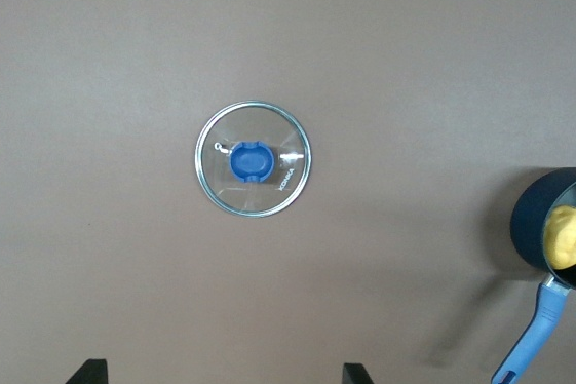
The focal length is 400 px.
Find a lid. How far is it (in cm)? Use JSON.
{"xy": [253, 153], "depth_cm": 54.7}
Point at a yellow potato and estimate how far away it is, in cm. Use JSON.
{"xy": [561, 225], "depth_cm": 54.5}
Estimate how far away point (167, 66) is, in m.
0.58
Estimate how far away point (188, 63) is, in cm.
58.0
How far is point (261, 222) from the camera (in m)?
0.62
